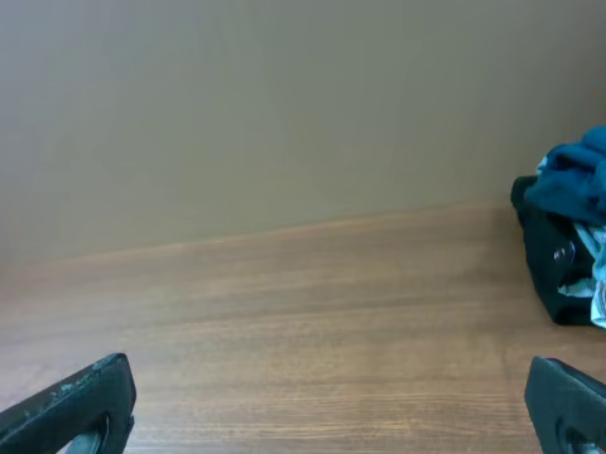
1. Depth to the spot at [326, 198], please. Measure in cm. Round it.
62 cm
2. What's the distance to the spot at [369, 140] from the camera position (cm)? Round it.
57 cm
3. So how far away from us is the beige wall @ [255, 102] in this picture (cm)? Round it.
57 cm
